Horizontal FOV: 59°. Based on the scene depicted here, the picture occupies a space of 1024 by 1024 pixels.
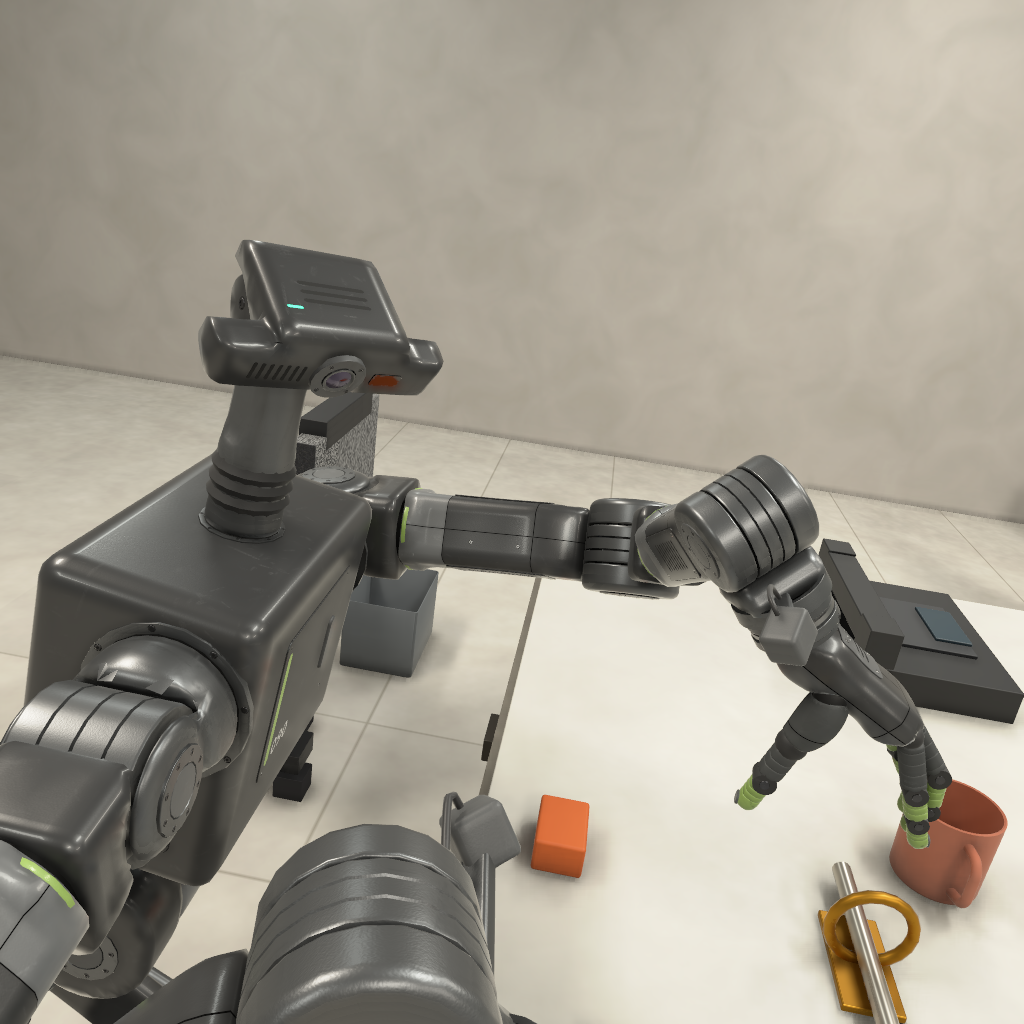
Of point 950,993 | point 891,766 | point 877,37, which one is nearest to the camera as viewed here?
point 950,993

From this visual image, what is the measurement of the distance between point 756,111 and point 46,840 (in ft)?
15.39

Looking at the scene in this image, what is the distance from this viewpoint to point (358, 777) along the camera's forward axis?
2.20 m

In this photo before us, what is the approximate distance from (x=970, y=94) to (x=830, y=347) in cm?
130.4

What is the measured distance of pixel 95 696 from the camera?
0.54 meters

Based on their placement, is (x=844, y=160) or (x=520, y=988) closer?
(x=520, y=988)

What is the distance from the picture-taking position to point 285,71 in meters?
4.61

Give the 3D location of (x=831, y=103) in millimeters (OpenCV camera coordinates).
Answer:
(1543, -1973, 4330)

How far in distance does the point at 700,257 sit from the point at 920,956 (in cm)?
416.9

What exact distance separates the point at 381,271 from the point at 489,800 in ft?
15.79

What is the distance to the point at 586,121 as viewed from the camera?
449.9cm

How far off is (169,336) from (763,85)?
3465 mm

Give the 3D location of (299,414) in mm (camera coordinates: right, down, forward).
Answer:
(-163, -75, 687)

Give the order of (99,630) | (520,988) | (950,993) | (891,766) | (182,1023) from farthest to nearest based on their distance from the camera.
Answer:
(891,766), (950,993), (520,988), (99,630), (182,1023)

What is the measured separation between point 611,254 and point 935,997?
4.24 metres

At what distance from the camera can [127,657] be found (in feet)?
1.90

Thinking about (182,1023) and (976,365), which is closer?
(182,1023)

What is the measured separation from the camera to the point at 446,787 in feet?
7.24

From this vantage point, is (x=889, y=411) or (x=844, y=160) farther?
(x=889, y=411)

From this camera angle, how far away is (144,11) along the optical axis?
4.60 metres

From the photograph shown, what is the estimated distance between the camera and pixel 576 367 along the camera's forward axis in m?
4.92

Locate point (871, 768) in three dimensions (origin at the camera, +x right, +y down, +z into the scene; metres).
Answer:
(0.489, 0.349, 1.218)

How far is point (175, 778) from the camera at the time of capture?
535mm
